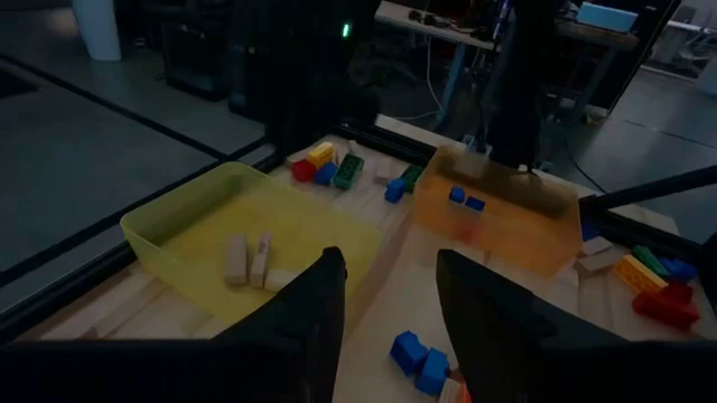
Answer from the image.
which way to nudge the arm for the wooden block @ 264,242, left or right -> Left.
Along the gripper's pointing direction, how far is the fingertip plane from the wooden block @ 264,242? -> Around 32.3 cm.
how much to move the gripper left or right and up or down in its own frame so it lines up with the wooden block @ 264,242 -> Left by 13.4 cm, down by 14.9 cm.
